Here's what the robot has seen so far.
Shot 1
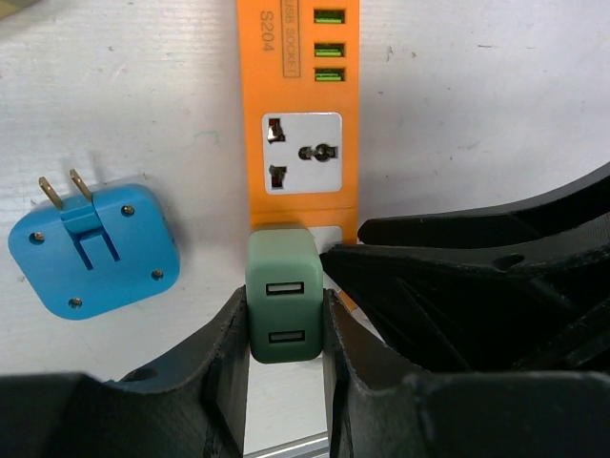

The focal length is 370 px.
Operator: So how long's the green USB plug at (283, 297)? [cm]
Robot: 5.1 cm
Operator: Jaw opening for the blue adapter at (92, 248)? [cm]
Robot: 6.5 cm
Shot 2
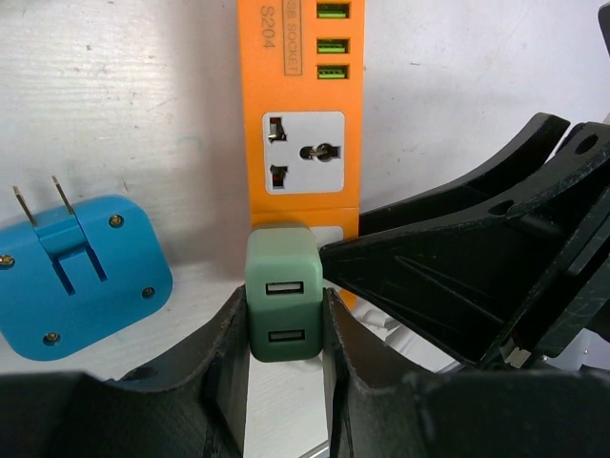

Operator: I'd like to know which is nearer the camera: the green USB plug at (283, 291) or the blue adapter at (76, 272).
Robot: the green USB plug
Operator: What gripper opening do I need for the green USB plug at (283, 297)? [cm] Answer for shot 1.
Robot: 2.5 cm
